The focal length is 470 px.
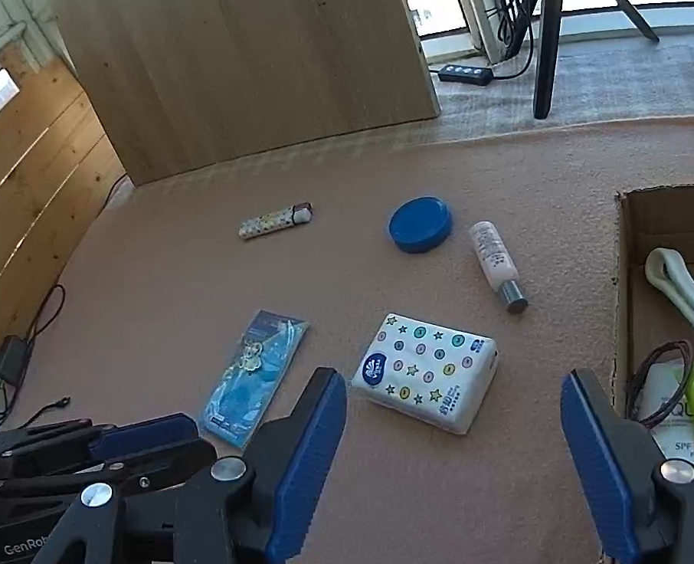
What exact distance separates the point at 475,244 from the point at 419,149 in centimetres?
16.6

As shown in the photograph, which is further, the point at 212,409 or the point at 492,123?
the point at 492,123

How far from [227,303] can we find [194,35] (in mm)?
336

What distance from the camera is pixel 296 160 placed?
545mm

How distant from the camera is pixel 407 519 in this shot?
24.3cm

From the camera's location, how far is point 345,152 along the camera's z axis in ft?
1.658

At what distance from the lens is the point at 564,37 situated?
0.461 metres

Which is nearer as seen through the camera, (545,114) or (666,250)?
(666,250)

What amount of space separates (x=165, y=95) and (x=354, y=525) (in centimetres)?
58.4

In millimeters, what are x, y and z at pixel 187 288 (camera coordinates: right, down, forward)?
(-171, 8, 485)

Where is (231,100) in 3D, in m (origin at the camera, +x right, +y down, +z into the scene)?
(-0.154, -0.223, 0.558)

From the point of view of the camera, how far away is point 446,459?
0.833 feet

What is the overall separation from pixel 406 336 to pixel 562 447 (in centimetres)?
11.4

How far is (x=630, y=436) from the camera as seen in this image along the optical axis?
7.3cm

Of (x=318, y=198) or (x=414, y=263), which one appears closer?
(x=414, y=263)

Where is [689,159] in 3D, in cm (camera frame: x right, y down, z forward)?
(26.1, -9.5, 28.7)

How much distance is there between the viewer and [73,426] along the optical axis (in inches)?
8.93

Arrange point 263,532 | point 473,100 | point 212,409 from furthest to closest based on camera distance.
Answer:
point 473,100
point 212,409
point 263,532

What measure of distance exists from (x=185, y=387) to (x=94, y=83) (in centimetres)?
53.6

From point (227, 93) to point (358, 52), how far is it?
0.630ft

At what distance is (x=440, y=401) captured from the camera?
24.8 cm

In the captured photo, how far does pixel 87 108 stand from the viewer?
0.747 m

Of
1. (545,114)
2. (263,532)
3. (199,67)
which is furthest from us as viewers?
(199,67)
